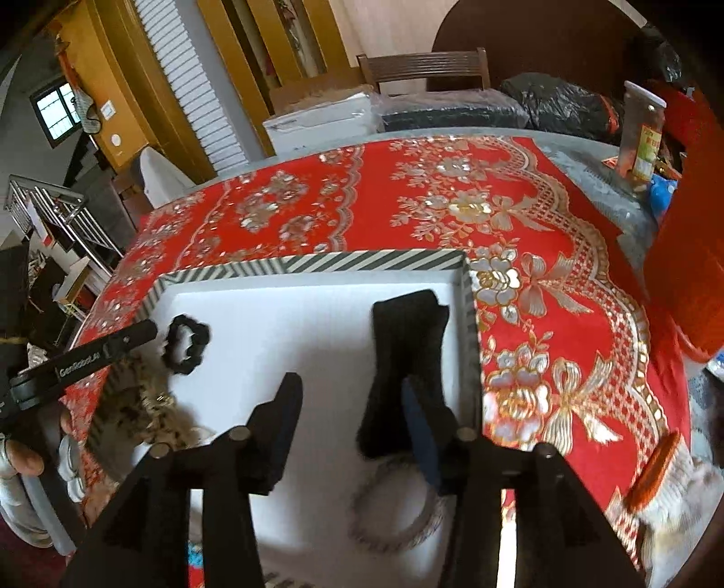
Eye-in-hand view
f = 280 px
### Estimate how far from the lens pixel (150,230) is. I need it in centimetres.
51.2

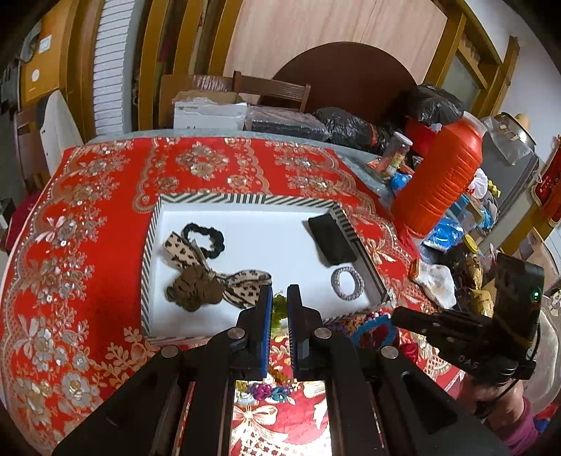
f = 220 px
### Estimate how far from the lens pixel (213,183) is. I need it in centimetres.
41.7

